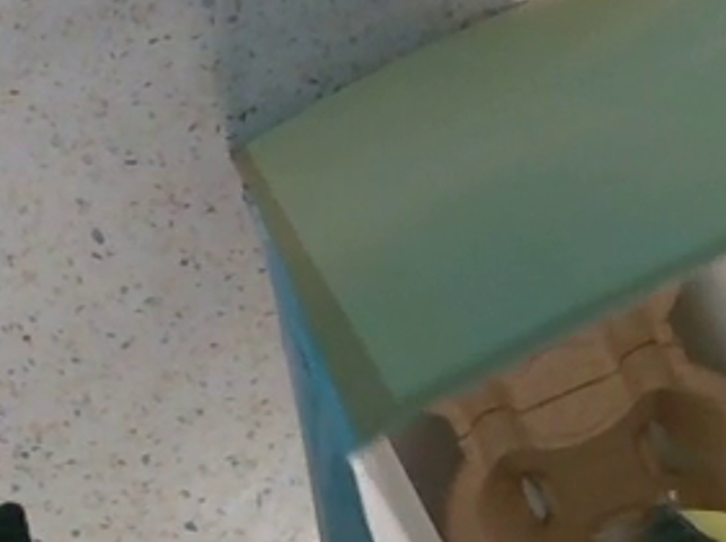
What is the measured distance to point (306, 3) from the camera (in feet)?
1.065

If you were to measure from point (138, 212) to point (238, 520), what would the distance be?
11.2cm

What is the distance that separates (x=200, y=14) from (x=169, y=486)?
0.160 meters

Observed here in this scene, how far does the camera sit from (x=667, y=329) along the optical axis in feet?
1.010

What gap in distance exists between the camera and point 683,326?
31.1cm

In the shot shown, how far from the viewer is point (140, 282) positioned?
333mm

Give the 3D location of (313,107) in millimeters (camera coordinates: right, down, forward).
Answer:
(-15, -52, 313)

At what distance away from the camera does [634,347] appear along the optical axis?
0.311 m

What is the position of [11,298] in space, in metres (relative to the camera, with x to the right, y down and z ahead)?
(-0.116, 0.009, 0.328)

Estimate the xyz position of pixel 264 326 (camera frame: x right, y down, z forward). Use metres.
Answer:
(-0.033, 0.018, 0.341)

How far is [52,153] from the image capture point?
0.321 metres

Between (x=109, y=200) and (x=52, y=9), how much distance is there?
2.52 inches

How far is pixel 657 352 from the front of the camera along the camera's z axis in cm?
31.0

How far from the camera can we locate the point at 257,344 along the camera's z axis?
0.342 metres

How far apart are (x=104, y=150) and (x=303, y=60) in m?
0.072

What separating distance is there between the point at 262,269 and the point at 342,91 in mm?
67

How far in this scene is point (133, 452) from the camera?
34.4 cm
